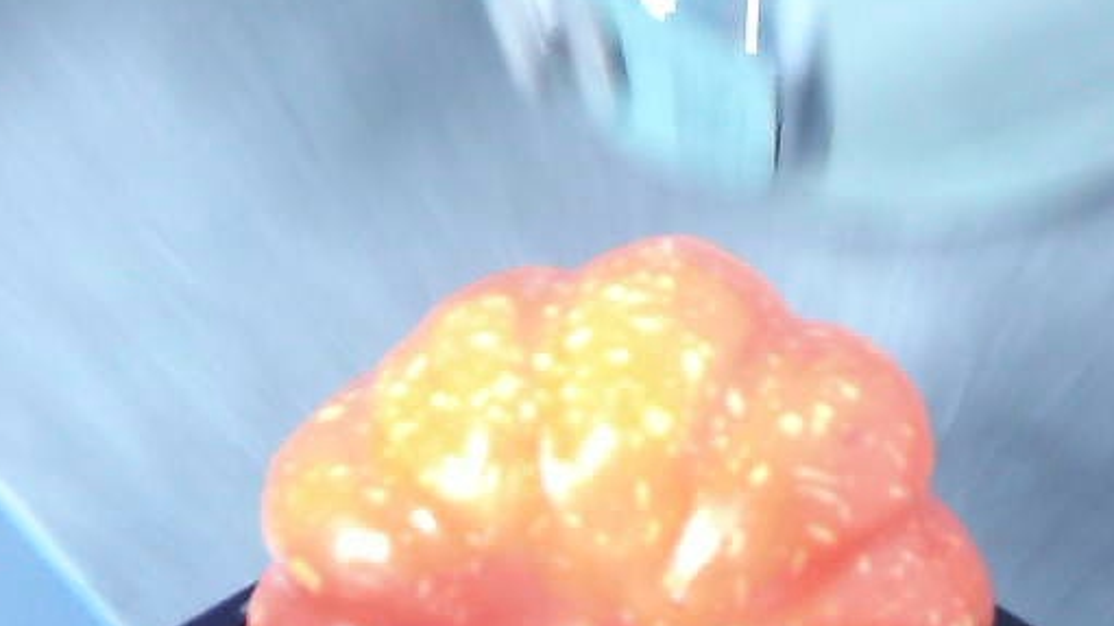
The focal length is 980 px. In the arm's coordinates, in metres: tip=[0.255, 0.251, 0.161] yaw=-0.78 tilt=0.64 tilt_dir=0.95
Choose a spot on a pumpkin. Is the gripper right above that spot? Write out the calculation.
Pumpkin: pixel (628, 581)
Where the gripper would land: (609, 592)
Gap right in the image ≈ 0.007 m
Gap up in the image ≈ -0.001 m
Image right, in the arm's axes = (cos(yaw), sin(yaw)) = (cos(-0.78), sin(-0.78)) = (0.711, -0.703)
Image up, in the arm's axes = (-sin(yaw), cos(yaw)) = (0.703, 0.711)
Move = gap right * image right + gap up * image up = 0.007 * (0.711, -0.703) + (-0.001) * (0.703, 0.711) = (0.004, -0.006) m
Target = tip + move = (0.255, 0.251) + (0.004, -0.006) = (0.259, 0.245) m
Length of the move = sqrt(0.004^2 + (-0.006)^2) = 0.007 m
Lined up (within 0.02 m)? 0.007 < 0.02, so yes
